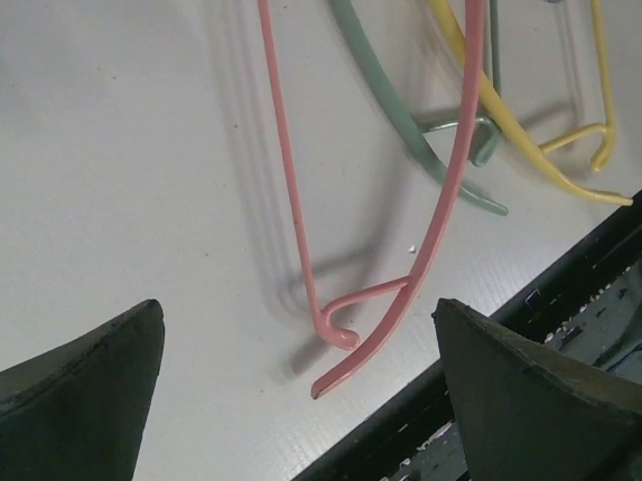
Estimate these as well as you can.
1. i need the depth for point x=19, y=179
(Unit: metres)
roughly 0.202 metres
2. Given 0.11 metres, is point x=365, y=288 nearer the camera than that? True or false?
false
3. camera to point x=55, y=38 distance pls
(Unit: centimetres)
roughly 20.2 centimetres
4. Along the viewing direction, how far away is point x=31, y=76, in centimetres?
roughly 20.0 centimetres
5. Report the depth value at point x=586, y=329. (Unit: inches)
roughly 13.5 inches
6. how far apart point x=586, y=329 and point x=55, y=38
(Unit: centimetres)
roughly 36.5 centimetres
